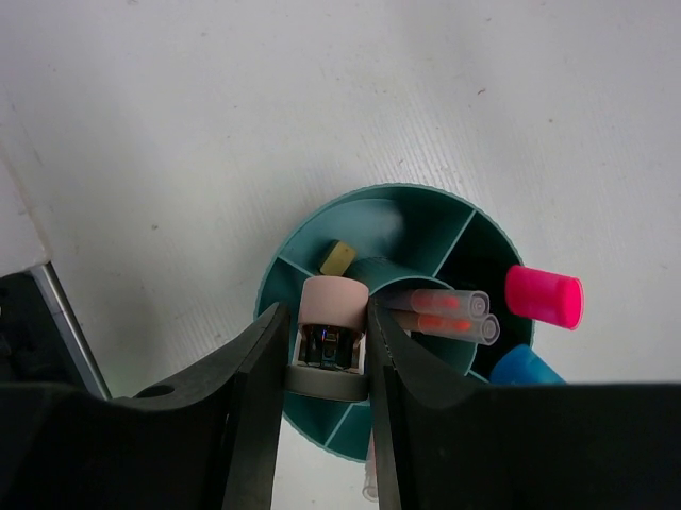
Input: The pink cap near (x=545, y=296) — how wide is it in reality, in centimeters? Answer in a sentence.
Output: Measured across, the pink cap near (x=545, y=296) comes to 2.4 centimeters.
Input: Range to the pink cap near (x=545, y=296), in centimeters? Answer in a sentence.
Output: The pink cap near (x=545, y=296) has a depth from the camera of 19.7 centimeters.
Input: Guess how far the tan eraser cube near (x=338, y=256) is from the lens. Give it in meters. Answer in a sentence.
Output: From the viewpoint of this photo, the tan eraser cube near (x=338, y=256) is 0.246 meters away.
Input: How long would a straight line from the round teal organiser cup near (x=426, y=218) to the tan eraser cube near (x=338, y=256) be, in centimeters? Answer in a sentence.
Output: The estimated distance from the tan eraser cube near (x=338, y=256) to the round teal organiser cup near (x=426, y=218) is 6.0 centimeters.
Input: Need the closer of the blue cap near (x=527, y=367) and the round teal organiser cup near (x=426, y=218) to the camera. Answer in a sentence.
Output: For the blue cap near (x=527, y=367) versus the round teal organiser cup near (x=426, y=218), closer to the camera is the blue cap.
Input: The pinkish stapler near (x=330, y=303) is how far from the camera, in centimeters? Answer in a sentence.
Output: In camera coordinates, the pinkish stapler near (x=330, y=303) has a depth of 13.1 centimeters.
